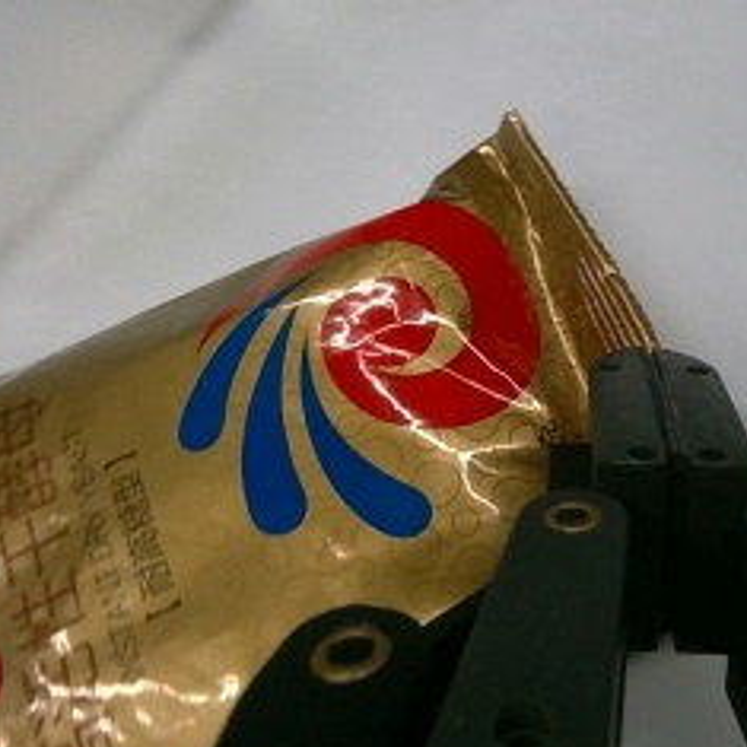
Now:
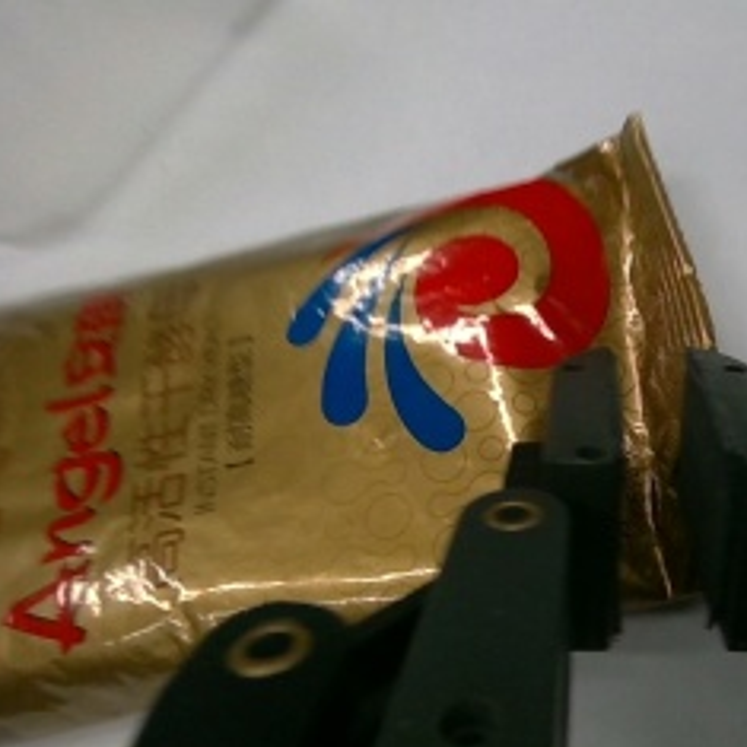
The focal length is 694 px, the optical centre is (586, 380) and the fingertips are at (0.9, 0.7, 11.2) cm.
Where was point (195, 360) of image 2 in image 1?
[64, 498]
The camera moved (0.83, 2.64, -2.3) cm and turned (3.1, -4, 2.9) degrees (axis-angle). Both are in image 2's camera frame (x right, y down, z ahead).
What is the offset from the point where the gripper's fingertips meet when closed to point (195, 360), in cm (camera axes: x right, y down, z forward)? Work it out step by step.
In image 1: (64, 498)
Lens distortion: small
With the camera's turn undone = (64, 498) rotated by (-3.1, 4, -2.9) degrees = (138, 555)
Disparity in y = 555 - 360 = 195 px
Pixels from centre = 555 - 380 = 175 px
Depth = (focal length × move down - pixels from centre × move ahead) / disparity = (694 × 2.64 - 175 × (-2.3)) / 195 = (1832.16 - (-402.5)) / 195 = 2234.66 / 195 = 11.5 cm
Right of the camera = (x - centre x) × depth / focal length = (195 - 586) × 11.5 / 694 = -6.5 cm
Down from the camera = (y - centre y) × depth / focal length = (360 - 380) × 11.5 / 694 = -0.3 cm
Offset = (right, down, depth) - fingertips = (-6.5, -0.3, 11.5) - (0.9, 0.7, 11.2) = (-7.4, -1.0, 0.3) cm
Between the fingers? no
